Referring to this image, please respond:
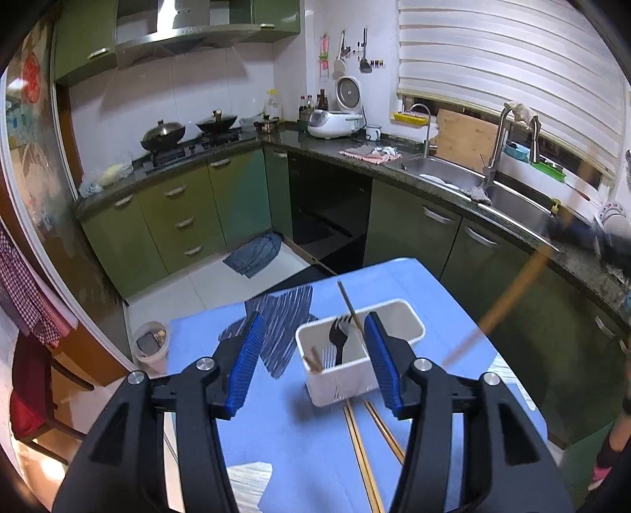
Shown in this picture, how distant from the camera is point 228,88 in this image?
4.963 ft

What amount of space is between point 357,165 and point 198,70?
150.6 cm

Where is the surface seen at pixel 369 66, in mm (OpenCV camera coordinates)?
(355, -1213, 1151)

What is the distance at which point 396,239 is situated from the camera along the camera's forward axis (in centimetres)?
98.5

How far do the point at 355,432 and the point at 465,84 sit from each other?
1515 millimetres

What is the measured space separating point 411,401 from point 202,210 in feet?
5.21

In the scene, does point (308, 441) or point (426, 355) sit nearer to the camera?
point (308, 441)

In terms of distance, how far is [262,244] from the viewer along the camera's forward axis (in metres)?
1.85

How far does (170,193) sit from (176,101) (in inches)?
31.93

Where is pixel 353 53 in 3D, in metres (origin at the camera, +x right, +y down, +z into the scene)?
(0.267, -1.355, 1.163)

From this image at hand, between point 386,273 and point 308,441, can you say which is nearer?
point 308,441

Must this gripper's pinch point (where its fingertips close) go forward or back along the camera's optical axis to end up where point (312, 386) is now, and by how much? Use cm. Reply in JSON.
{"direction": "forward", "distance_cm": 12.9}

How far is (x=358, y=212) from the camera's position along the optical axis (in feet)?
3.59

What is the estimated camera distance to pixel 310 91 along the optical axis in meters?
1.53

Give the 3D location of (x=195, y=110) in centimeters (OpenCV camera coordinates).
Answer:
(-90.3, -113.5, 144.7)

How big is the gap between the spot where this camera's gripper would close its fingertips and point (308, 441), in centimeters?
27.9

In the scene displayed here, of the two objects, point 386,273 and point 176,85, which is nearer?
point 386,273

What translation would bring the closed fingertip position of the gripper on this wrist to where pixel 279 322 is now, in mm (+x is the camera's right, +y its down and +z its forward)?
(-66, 90, 326)

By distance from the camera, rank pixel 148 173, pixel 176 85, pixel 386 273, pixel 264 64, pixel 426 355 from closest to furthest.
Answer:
1. pixel 426 355
2. pixel 386 273
3. pixel 148 173
4. pixel 176 85
5. pixel 264 64

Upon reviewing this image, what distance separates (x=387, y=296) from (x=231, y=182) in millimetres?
1311

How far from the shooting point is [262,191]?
1.66 metres

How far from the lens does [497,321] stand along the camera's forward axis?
70.8 centimetres

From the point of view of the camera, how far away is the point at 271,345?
418mm

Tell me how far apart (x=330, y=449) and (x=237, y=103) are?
7.115ft

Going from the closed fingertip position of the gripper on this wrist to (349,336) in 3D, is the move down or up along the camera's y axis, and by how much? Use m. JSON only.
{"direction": "down", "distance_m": 0.062}

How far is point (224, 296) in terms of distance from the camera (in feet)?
4.76

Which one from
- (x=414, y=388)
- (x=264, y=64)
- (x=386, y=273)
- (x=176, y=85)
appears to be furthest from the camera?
(x=264, y=64)
